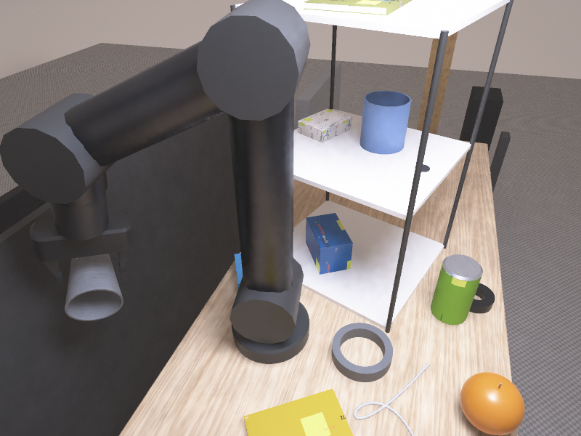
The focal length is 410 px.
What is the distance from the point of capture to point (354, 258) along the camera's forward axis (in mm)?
895

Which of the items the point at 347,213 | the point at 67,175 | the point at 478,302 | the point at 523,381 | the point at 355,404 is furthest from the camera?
the point at 523,381

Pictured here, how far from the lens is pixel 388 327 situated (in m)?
0.734

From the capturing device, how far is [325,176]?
0.690 meters

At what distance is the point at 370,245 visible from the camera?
929 mm

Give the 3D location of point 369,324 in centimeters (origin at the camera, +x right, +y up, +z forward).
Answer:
(14.1, -19.0, 73.0)

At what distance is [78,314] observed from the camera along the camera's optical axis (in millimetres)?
715

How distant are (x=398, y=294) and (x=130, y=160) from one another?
650mm

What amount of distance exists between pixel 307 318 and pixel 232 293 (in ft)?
0.590

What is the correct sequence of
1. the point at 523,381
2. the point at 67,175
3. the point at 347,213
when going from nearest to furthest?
1. the point at 67,175
2. the point at 347,213
3. the point at 523,381

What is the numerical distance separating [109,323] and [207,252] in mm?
463

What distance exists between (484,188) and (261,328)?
2.600 feet

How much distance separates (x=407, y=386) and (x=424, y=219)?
475 millimetres

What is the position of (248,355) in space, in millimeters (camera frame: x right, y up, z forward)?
(-72, -234, 696)

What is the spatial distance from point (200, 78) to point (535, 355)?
1.731 meters

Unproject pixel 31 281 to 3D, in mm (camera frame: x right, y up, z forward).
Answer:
(-462, -113, 730)

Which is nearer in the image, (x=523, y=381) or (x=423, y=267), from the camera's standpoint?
(x=423, y=267)

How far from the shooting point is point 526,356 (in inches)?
63.34

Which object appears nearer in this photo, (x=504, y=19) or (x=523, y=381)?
(x=504, y=19)

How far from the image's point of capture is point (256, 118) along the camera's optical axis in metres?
0.444

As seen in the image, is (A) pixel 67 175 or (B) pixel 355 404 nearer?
(A) pixel 67 175

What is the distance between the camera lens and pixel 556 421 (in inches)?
55.22

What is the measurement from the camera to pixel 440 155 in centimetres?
74.1
